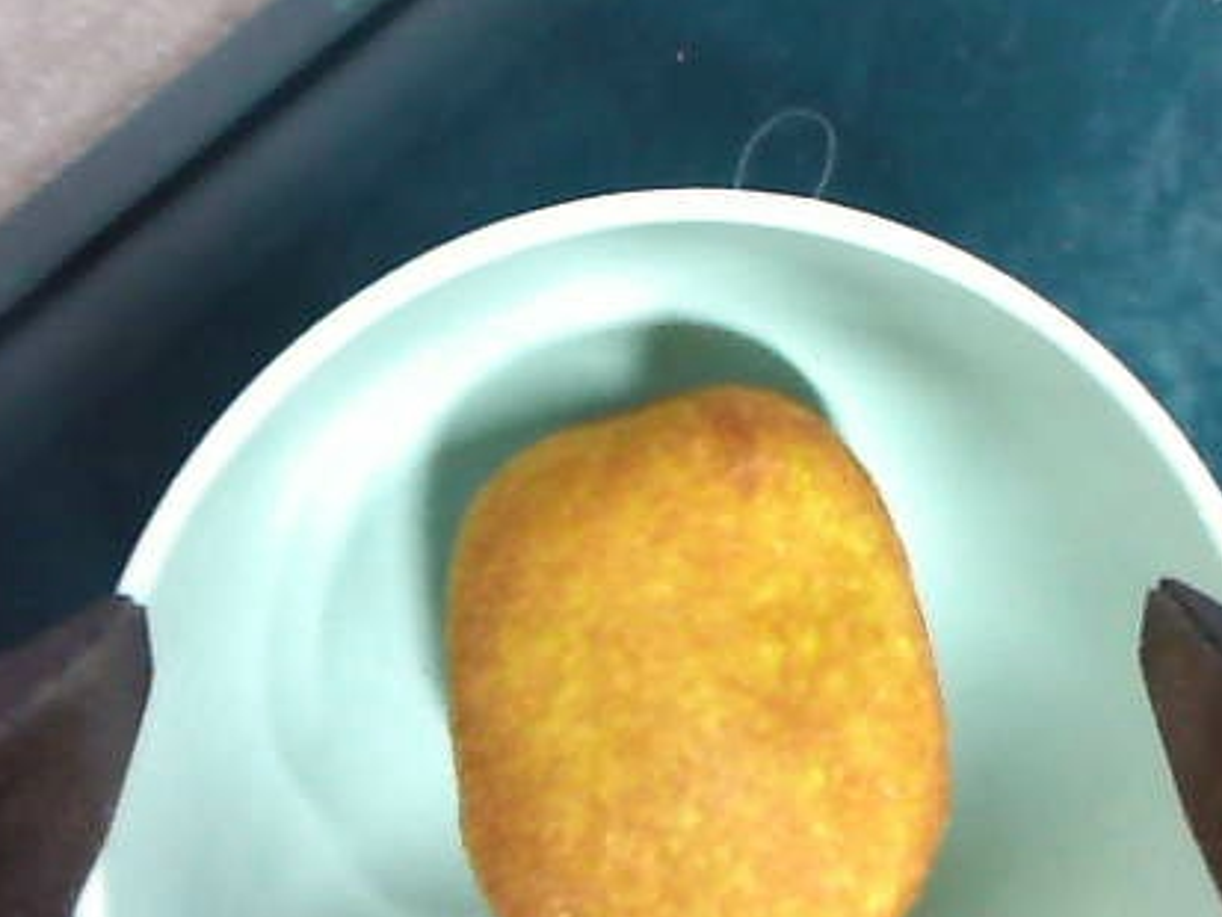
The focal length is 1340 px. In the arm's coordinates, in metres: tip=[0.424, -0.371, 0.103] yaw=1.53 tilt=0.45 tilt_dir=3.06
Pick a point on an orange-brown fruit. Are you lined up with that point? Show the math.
Orange-brown fruit: pixel (699, 687)
Going straight down, the gripper lands at: (658, 593)
Offset right in the image ≈ 0.003 m
Offset up in the image ≈ -0.010 m
Image right, in the arm's axes = (cos(yaw), sin(yaw)) = (cos(1.53), sin(1.53)) = (0.041, 0.999)
Image up, in the arm's axes = (-sin(yaw), cos(yaw)) = (-0.999, 0.041)
Move = offset right × image right + offset up × image up = 0.003 × (0.041, 0.999) + (-0.010) × (-0.999, 0.041) = (0.010, 0.003) m
Target = tip + move = (0.424, -0.371) + (0.010, 0.003) = (0.434, -0.368) m
Distance to move = √(0.010² + 0.003²) = 0.010 m
Lined up (within 0.02 m)? 0.010 < 0.02, so yes
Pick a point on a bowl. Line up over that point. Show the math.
Bowl: pixel (276, 569)
Going straight down, the gripper lands at: (658, 593)
Offset right in the image ≈ -0.047 m
Offset up in the image ≈ 0.001 m
Image right, in the arm's axes = (cos(yaw), sin(yaw)) = (cos(1.53), sin(1.53)) = (0.041, 0.999)
Image up, in the arm's axes = (-sin(yaw), cos(yaw)) = (-0.999, 0.041)
Move = offset right × image right + offset up × image up = -0.047 × (0.041, 0.999) + 0.001 × (-0.999, 0.041) = (-0.003, -0.047) m
Target = tip + move = (0.424, -0.371) + (-0.003, -0.047) = (0.421, -0.418) m
Distance to move = √((-0.003)² + (-0.047)²) = 0.047 m
Lined up to begin with (within 0.02 m)? 0.047 ≥ 0.02, so no
